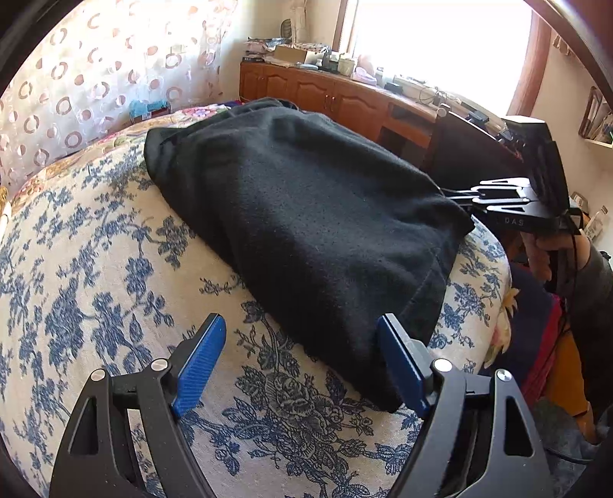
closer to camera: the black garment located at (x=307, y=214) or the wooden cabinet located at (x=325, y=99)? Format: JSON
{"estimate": "black garment"}
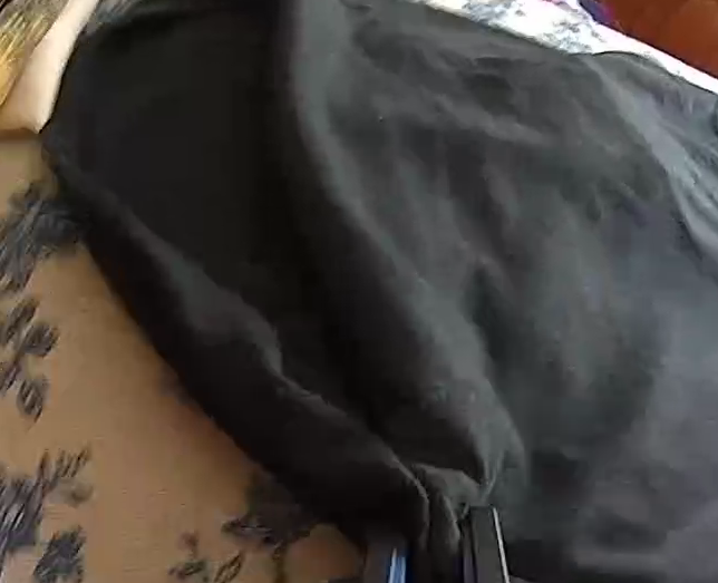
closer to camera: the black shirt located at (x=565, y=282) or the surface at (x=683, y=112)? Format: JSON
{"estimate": "black shirt located at (x=565, y=282)"}
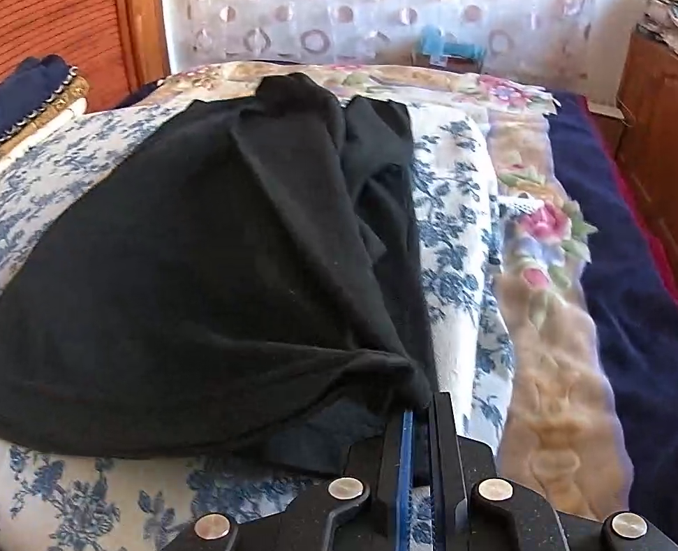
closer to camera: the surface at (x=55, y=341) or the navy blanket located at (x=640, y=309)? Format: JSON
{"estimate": "surface at (x=55, y=341)"}
